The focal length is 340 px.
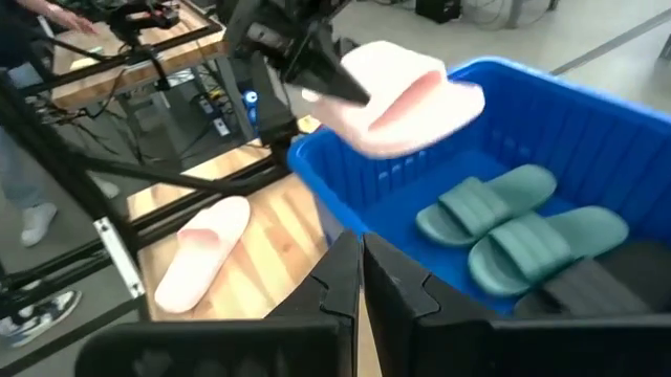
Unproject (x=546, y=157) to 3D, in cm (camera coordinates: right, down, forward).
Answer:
(37.5, -5.2, 60.4)

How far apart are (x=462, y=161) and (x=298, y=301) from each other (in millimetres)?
717

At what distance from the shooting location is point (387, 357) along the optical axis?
78 mm

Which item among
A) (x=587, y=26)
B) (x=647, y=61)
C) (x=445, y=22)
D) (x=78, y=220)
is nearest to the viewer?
(x=78, y=220)

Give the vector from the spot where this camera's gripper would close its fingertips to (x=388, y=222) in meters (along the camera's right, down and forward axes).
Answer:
(0.087, 0.047, 0.524)

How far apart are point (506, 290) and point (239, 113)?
1.587 meters

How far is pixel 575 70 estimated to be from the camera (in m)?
2.503

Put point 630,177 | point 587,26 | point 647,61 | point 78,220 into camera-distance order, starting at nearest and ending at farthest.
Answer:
point 630,177, point 78,220, point 647,61, point 587,26

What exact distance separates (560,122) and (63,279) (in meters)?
0.929

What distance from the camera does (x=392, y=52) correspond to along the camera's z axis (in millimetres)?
310

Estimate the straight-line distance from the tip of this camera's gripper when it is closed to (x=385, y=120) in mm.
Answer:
201

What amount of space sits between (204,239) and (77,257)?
0.926ft

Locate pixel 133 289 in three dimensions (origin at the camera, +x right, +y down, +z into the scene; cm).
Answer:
(-35.9, 18.3, 60.6)

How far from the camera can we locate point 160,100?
2.545 m

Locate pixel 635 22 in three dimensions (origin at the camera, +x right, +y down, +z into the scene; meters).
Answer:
(2.523, -1.378, 2.854)

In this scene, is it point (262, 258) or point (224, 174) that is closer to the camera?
point (262, 258)

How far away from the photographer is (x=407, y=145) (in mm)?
278

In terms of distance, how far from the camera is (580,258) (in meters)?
0.459

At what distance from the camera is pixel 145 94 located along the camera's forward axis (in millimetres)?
2645

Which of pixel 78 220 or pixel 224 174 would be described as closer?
pixel 224 174

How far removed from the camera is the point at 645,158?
1.546ft

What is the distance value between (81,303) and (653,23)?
4463 millimetres

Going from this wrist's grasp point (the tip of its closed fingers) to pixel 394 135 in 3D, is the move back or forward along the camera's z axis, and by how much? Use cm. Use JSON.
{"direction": "forward", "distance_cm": 17.2}

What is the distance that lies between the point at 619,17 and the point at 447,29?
1.439 metres

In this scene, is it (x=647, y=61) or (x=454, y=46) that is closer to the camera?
(x=647, y=61)

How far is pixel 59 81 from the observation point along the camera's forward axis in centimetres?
141.7

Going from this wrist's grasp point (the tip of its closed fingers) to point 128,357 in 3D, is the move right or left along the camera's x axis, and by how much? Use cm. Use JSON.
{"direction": "left", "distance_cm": 3.2}
